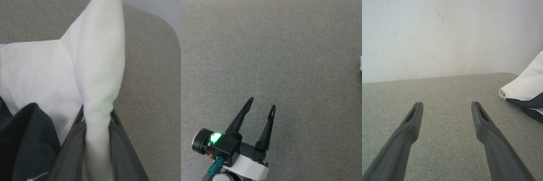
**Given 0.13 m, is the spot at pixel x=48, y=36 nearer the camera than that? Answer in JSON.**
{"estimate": false}

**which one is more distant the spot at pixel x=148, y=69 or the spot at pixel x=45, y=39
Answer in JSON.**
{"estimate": "spot at pixel x=148, y=69"}

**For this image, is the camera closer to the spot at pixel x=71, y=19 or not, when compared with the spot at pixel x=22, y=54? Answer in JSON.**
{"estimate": false}

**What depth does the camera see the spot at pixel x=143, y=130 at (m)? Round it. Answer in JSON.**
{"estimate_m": 0.21}

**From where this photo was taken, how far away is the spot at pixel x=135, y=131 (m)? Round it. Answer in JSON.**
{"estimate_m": 0.21}

